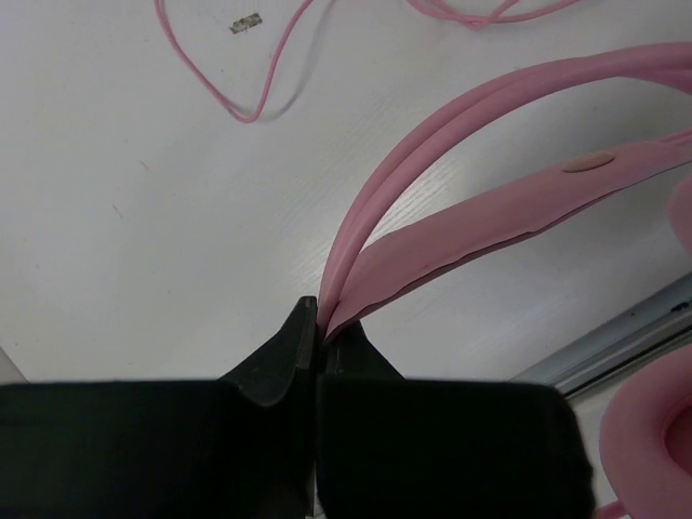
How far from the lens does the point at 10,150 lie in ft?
1.598

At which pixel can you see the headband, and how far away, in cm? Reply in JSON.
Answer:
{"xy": [487, 211], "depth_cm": 11.3}

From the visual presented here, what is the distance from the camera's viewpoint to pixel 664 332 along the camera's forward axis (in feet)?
1.053

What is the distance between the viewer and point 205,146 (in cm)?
40.8

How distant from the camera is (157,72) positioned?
0.406 metres

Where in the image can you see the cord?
[251, 117]

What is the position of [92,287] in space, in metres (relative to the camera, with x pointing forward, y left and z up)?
(0.495, 0.298, -0.028)

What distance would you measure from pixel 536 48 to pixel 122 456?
1.178 feet

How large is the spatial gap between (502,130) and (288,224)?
201mm

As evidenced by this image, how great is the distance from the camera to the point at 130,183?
44.5cm

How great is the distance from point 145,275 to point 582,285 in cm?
42.9

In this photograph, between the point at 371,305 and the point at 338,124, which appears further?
the point at 338,124

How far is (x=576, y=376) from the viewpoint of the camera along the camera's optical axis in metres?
0.348

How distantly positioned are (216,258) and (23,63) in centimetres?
30.3

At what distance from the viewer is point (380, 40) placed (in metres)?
0.338

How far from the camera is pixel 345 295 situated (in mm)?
119

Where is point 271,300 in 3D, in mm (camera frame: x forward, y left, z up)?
(423, 74, -36)

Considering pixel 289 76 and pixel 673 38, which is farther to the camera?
pixel 289 76

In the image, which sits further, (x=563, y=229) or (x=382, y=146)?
(x=382, y=146)
